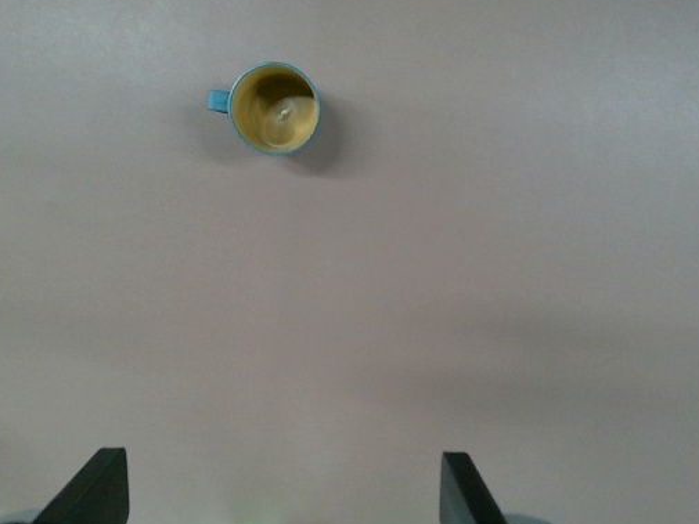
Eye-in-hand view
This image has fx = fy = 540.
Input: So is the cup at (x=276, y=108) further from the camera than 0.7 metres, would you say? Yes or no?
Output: no
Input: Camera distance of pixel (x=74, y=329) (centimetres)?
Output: 62.6 centimetres
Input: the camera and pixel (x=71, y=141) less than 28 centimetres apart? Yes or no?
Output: no
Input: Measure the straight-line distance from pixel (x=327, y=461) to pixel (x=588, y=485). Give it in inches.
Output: 13.0 inches
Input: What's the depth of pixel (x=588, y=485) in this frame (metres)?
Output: 0.676 metres
